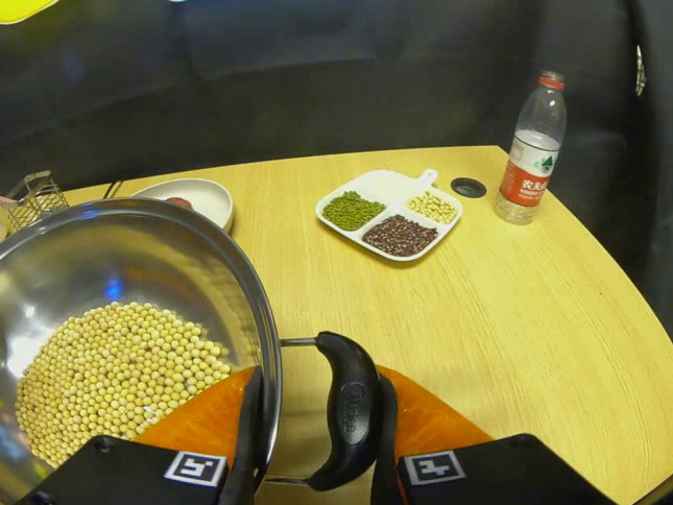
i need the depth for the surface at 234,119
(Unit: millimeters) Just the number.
527

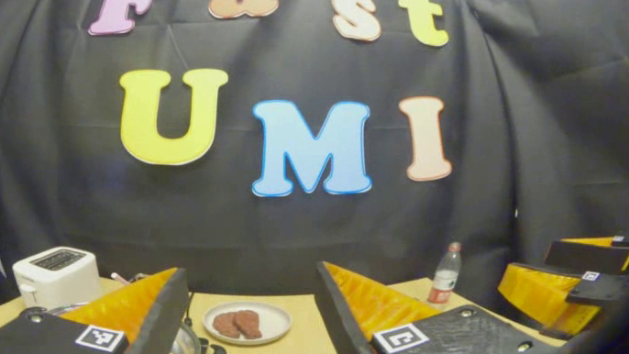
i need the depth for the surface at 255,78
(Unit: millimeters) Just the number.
875

